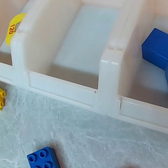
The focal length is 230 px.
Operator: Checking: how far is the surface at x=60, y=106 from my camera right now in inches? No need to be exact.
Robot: 12
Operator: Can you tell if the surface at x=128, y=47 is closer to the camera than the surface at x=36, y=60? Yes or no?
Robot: yes
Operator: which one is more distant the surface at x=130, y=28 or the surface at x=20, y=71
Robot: surface at x=20, y=71
